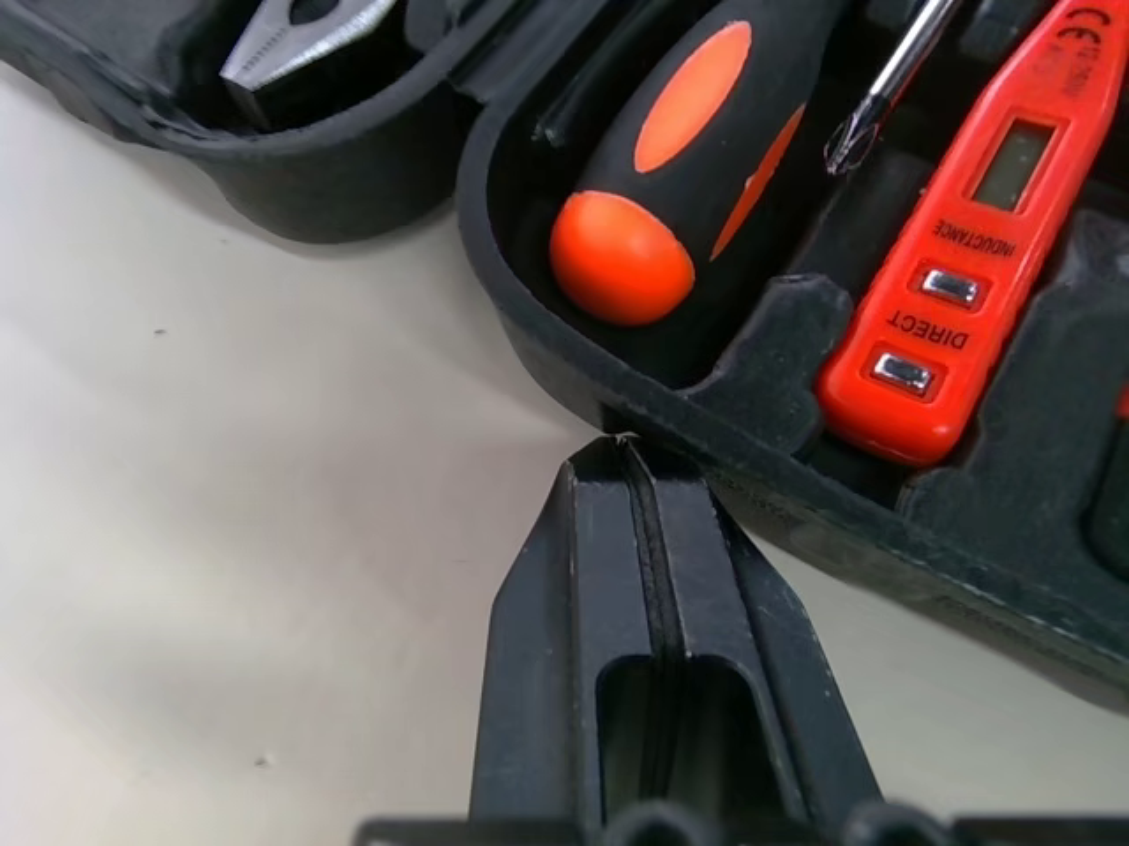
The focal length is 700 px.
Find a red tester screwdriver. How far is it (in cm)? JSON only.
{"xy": [904, 383], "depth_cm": 8.4}
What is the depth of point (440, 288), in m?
0.118
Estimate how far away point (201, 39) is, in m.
0.112
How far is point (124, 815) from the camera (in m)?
0.095
